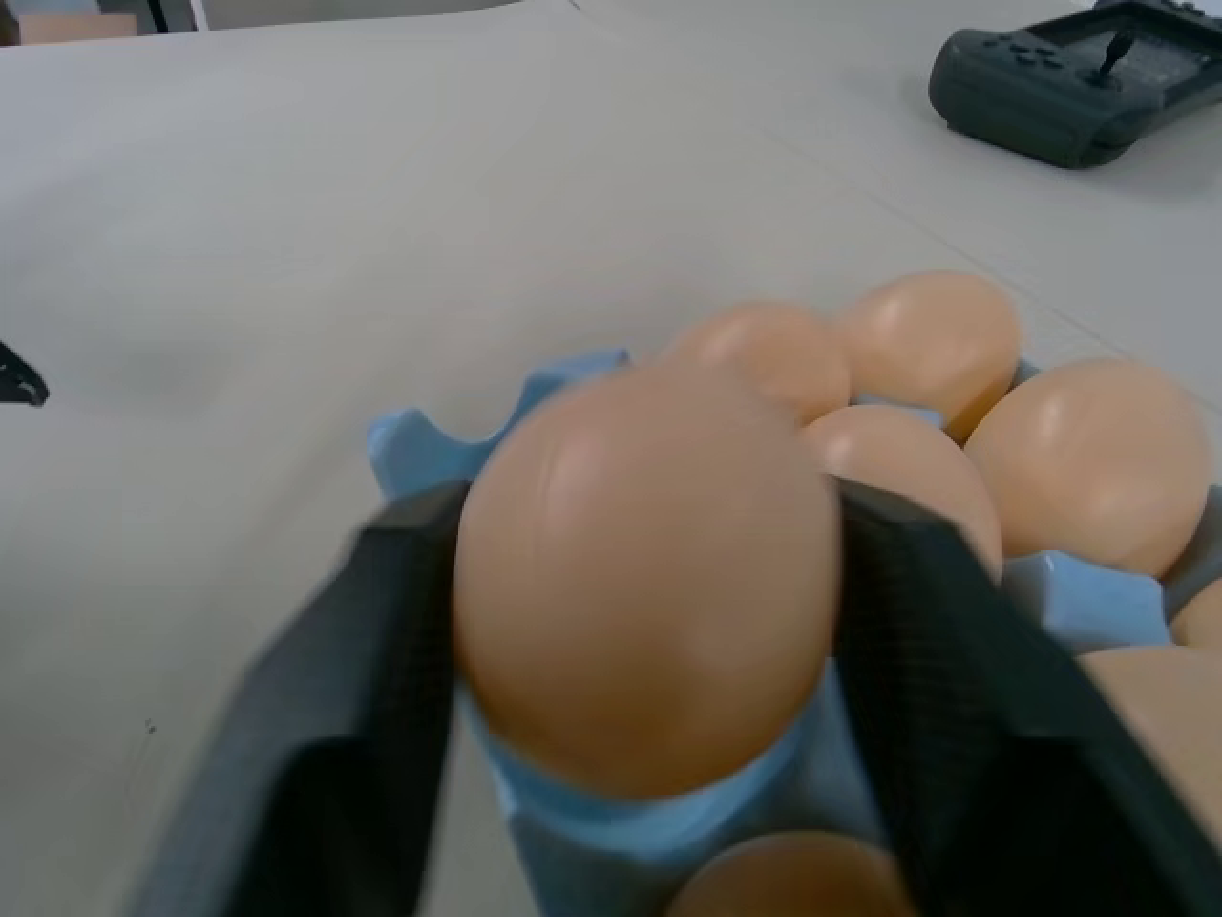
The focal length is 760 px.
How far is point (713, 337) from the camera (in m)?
0.162
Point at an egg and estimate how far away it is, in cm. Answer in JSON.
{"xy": [646, 564], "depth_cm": 6.9}
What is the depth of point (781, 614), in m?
0.071
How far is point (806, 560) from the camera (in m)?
0.074
